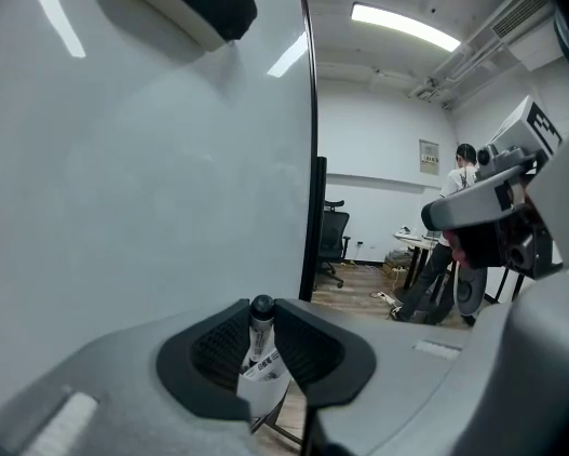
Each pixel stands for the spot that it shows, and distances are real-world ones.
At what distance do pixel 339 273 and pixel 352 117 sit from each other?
8.210 ft

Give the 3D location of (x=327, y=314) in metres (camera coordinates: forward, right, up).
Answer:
(0.077, 0.023, -0.044)

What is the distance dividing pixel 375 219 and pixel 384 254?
2.145ft

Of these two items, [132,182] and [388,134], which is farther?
[388,134]

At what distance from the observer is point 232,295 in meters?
0.145

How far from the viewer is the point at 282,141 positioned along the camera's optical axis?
17.8 centimetres

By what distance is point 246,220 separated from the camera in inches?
5.78

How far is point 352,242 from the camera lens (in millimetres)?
2709

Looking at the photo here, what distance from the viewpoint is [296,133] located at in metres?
0.205

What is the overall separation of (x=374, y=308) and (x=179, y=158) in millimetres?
2208

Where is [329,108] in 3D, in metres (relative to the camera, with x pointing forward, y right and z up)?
(2.287, 0.794, 1.930)

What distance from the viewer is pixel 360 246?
106.69 inches

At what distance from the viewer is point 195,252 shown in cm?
10.5

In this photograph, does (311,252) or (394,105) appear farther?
(394,105)

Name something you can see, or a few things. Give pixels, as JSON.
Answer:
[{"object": "person", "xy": [464, 169]}, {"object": "marker", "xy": [261, 338]}]

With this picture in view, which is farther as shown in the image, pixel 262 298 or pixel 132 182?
pixel 262 298

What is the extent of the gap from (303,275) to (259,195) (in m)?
0.199

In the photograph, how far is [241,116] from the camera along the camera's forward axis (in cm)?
11.8
